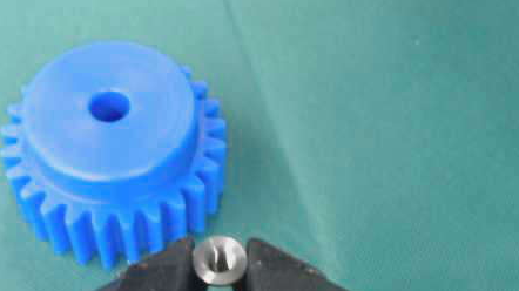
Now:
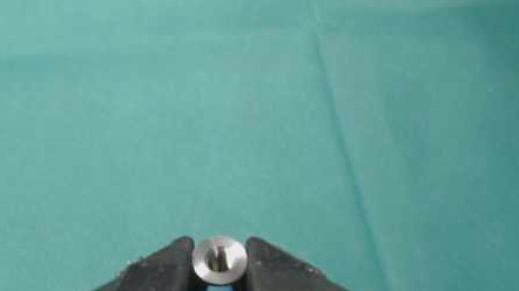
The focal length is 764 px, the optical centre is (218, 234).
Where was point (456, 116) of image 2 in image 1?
out of view
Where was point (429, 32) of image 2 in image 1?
out of view
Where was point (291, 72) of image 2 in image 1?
out of view
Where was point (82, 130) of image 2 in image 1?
out of view
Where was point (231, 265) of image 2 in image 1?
moved
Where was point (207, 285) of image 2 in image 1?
moved
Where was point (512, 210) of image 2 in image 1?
[359, 2]
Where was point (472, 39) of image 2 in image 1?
out of view
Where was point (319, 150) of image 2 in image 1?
out of view
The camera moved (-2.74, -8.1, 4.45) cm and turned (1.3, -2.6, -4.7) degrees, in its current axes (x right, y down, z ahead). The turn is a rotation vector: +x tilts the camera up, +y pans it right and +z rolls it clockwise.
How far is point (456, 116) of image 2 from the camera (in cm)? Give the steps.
Match in image 1: out of view, so can't triangulate
Depth by eye: about 32.1 cm
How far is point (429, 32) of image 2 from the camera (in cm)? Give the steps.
Match in image 1: out of view, so can't triangulate
Depth by eye: about 34.7 cm
